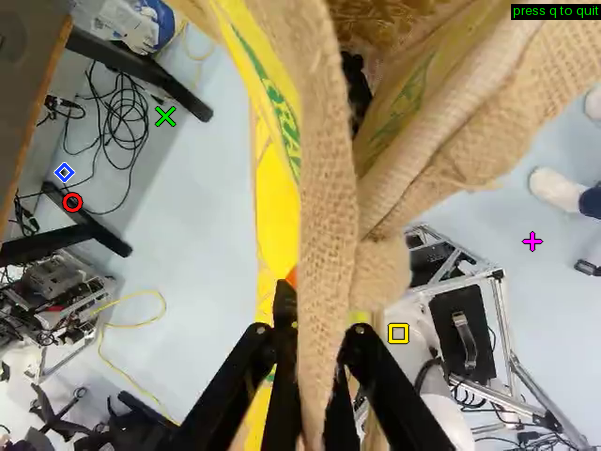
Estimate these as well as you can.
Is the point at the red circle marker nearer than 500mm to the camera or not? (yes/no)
No
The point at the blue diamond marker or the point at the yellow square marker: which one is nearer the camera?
The point at the yellow square marker
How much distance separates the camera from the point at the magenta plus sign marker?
1041mm
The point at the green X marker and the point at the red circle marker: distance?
769mm
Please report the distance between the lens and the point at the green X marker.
1047mm
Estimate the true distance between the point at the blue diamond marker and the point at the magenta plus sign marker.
2449mm
